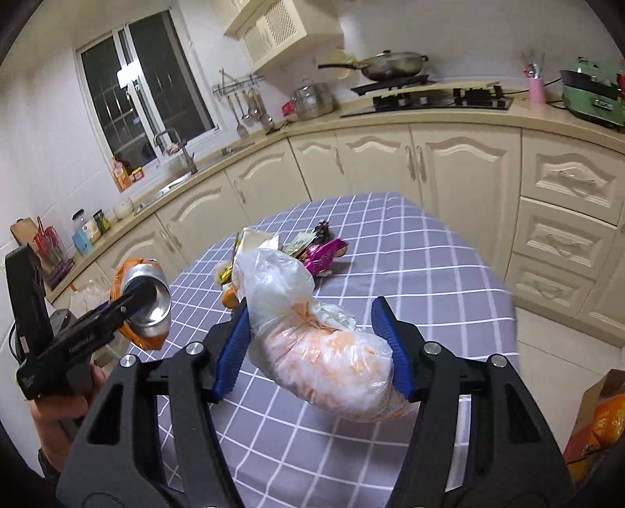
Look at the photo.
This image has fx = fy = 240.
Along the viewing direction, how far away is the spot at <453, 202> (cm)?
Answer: 77.8
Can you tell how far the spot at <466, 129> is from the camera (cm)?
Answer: 57.7
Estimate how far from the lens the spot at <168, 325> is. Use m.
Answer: 0.174
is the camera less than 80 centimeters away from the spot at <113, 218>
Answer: No.
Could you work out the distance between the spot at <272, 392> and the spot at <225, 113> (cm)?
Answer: 190.2
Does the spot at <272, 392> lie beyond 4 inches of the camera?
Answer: Yes.
